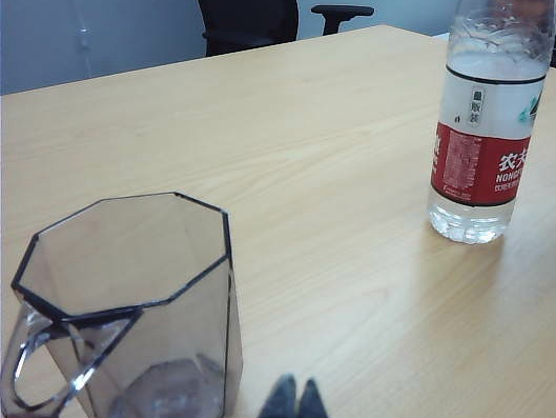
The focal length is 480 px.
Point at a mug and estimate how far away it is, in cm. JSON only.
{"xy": [126, 321], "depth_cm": 15.8}
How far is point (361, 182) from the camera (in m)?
0.443
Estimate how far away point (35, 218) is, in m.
0.385
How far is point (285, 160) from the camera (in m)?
0.478
